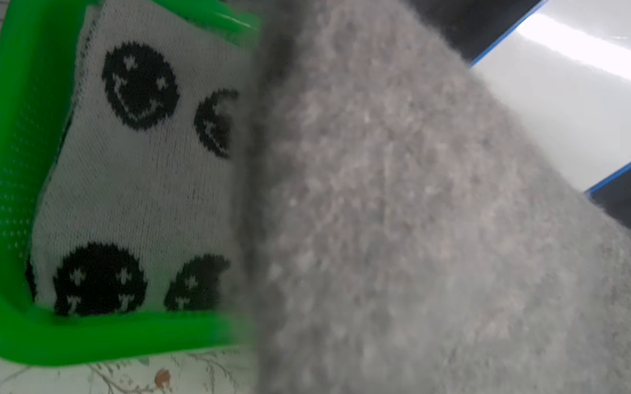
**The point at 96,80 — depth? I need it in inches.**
Roughly 10 in from the viewpoint.

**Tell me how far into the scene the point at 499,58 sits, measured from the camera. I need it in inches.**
The depth is 16 in.

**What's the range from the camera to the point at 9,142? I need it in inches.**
It's about 9 in away.

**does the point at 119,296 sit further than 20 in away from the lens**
No

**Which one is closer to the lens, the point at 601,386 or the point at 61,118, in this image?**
The point at 601,386 sits closer.

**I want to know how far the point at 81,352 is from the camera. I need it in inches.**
Estimated at 8 in.

